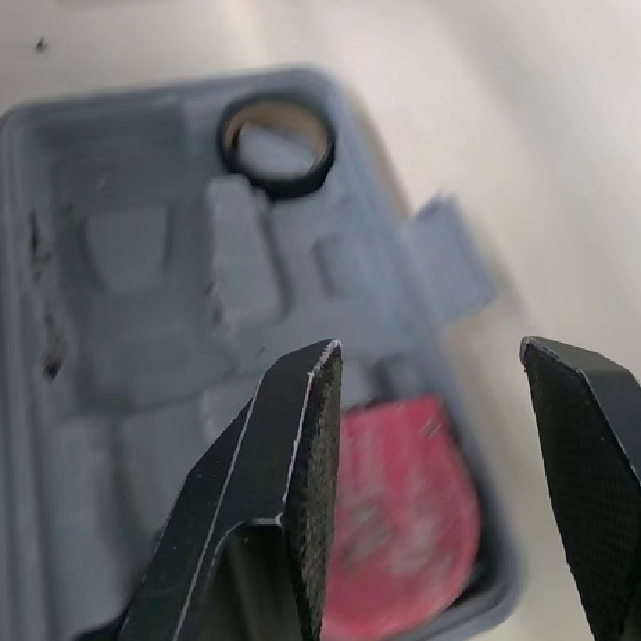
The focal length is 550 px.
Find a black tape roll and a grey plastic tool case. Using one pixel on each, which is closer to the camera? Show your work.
Black tape roll: pixel (279, 113), depth: about 20.1 cm
Grey plastic tool case: pixel (122, 286), depth: about 17.2 cm
Depths: 17.2 < 20.1
Answer: grey plastic tool case
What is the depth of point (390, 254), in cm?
18.5
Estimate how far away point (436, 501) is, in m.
0.143
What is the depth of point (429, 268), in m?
0.183
